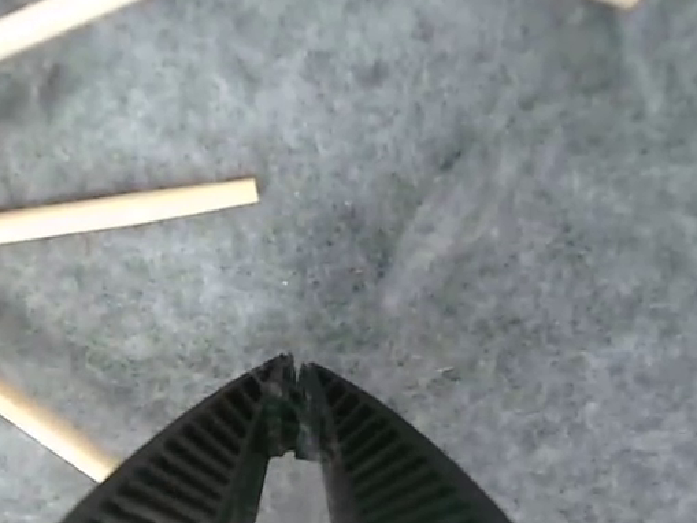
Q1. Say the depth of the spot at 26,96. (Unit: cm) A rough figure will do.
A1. ~11 cm

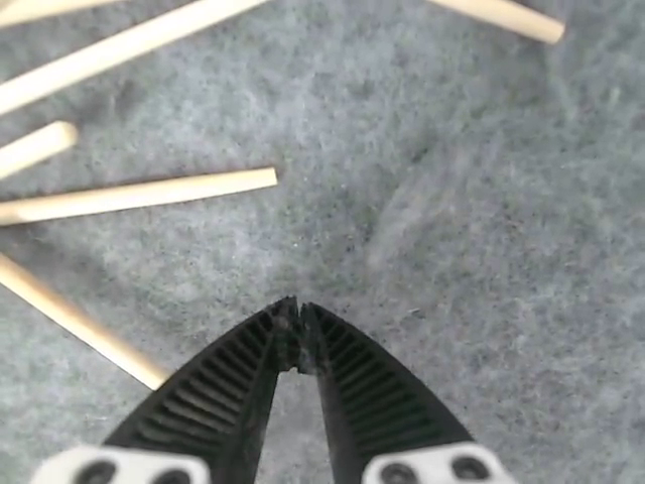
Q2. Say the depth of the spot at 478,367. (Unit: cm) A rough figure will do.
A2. ~13 cm

